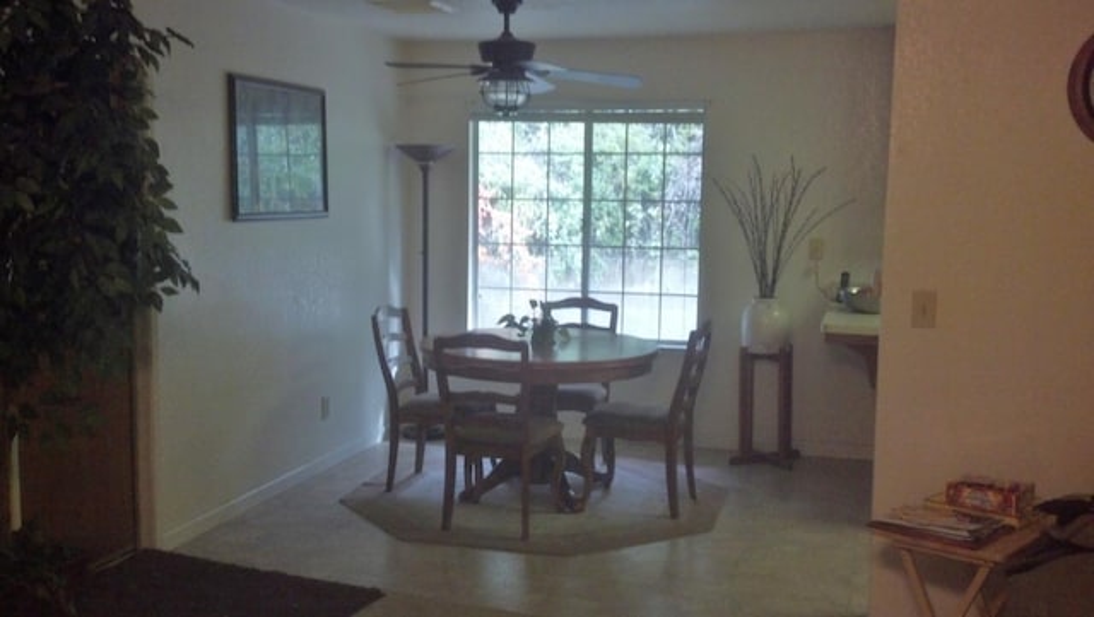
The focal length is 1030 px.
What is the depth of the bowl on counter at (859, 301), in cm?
515.2
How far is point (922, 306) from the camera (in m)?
3.021
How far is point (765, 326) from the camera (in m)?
5.355
